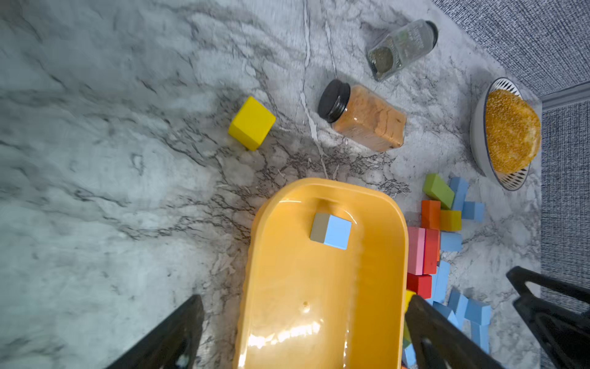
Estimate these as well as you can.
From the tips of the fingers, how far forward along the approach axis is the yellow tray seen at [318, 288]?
~10 centimetres
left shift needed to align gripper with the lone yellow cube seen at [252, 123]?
yes
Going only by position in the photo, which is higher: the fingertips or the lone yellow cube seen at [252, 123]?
the lone yellow cube seen at [252, 123]
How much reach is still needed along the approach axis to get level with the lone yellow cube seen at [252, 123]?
~12 centimetres
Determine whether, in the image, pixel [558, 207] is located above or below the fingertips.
above
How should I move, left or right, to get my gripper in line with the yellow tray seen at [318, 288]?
right
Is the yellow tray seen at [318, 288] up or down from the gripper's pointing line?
down
